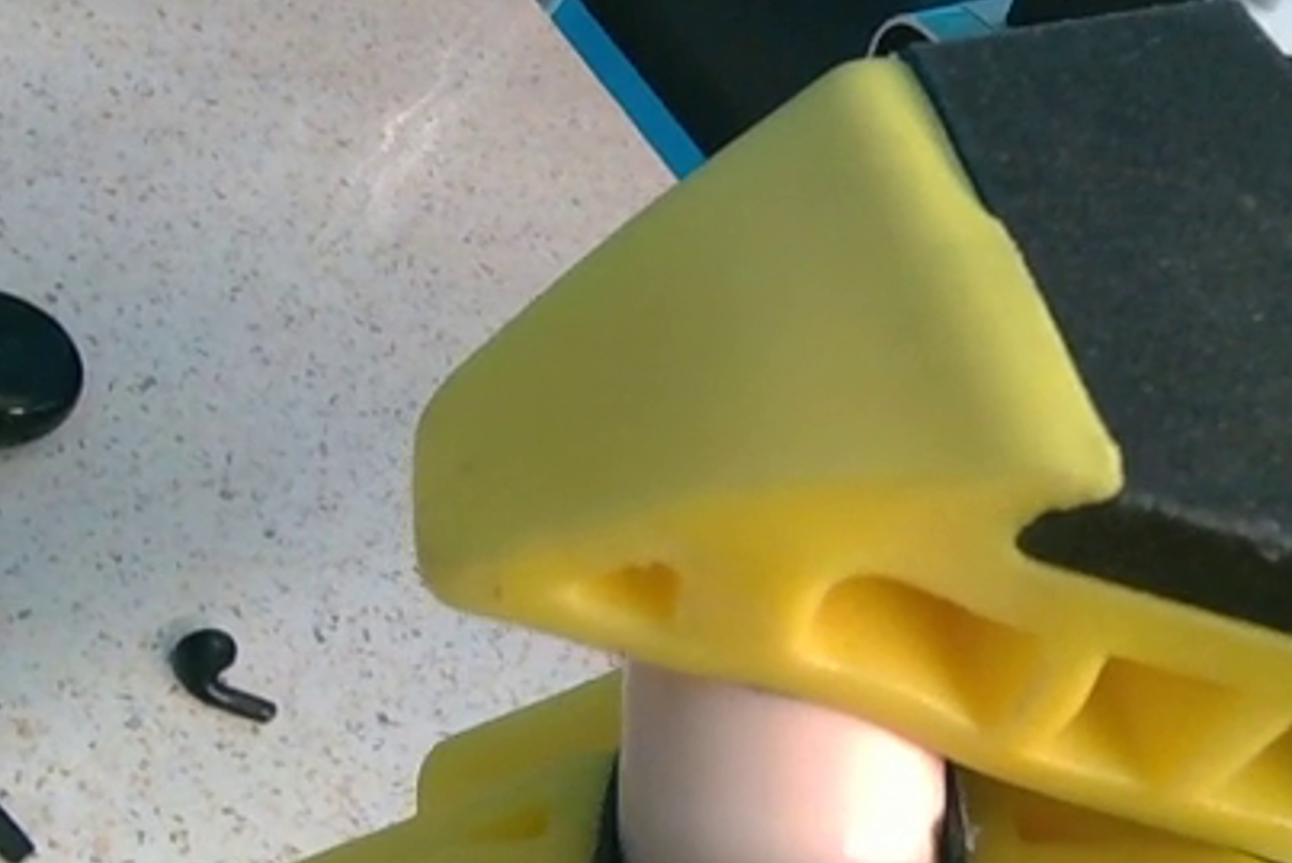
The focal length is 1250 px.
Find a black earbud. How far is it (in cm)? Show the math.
Location: (206, 652)
Edge pixels: (189, 633), (242, 717)
Span in pixels = √((242 - 189)² + (717 - 633)²) = 99 px
Physical span ≈ 2.7 cm
Distance from the camera = focal length · physical span / span in pixels = 1250 · 2.7 / 99 = 34.1 cm
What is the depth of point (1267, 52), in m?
0.083
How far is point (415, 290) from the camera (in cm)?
50.9
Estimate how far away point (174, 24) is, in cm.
51.3
